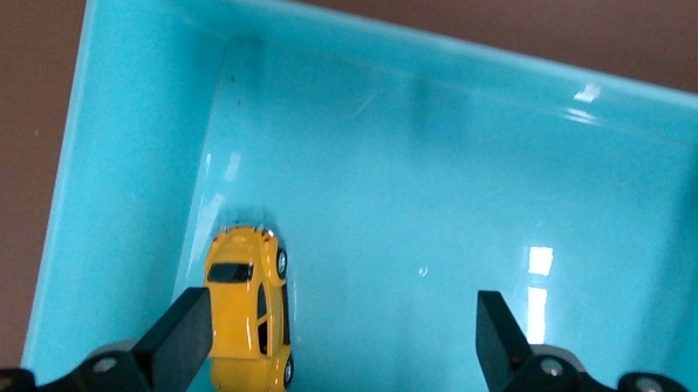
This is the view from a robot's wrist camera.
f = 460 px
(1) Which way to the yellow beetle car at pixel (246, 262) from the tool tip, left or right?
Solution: Left
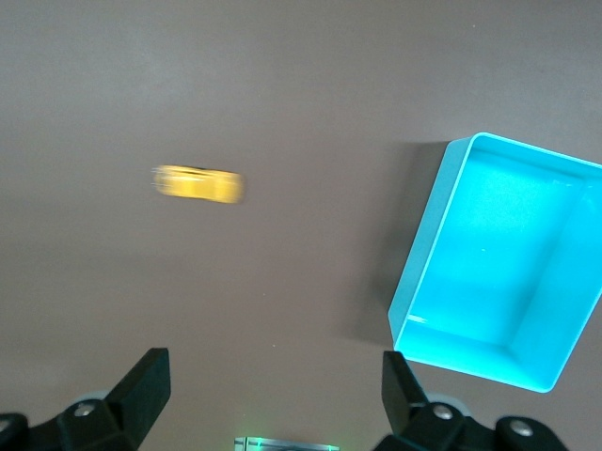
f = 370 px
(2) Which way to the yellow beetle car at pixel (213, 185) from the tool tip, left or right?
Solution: Left
